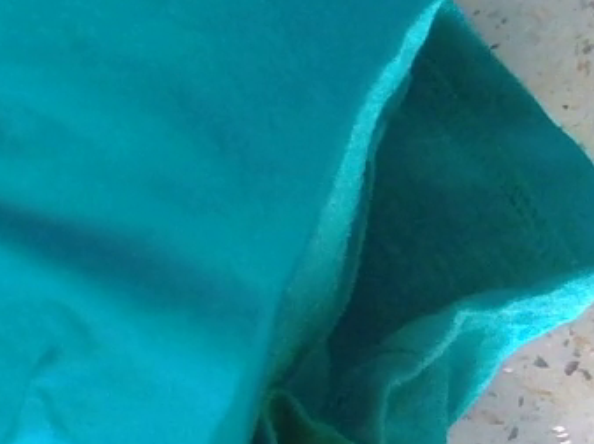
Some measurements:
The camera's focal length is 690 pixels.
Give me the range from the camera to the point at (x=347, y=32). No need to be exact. around 15 centimetres
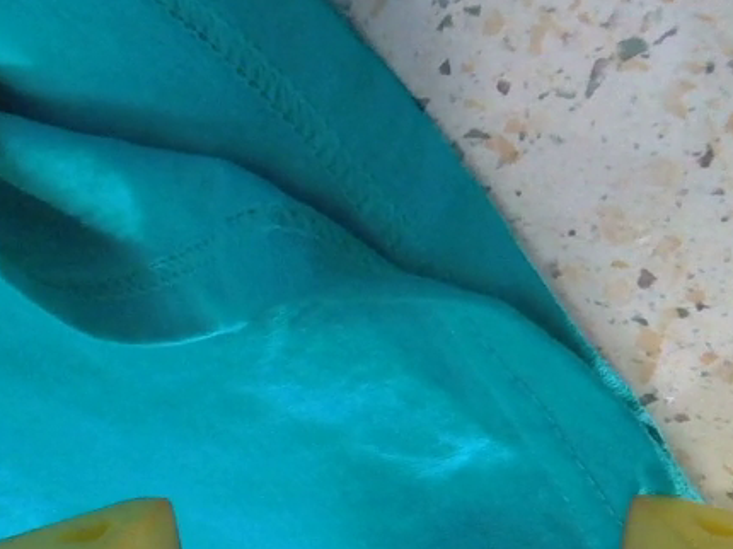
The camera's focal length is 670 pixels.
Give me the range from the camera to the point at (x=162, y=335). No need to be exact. around 12 centimetres
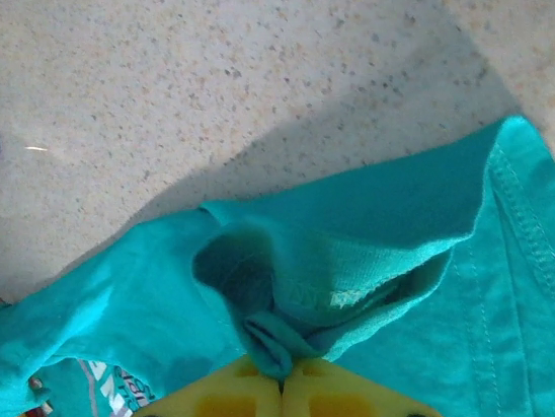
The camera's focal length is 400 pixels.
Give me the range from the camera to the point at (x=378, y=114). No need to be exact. around 16 centimetres
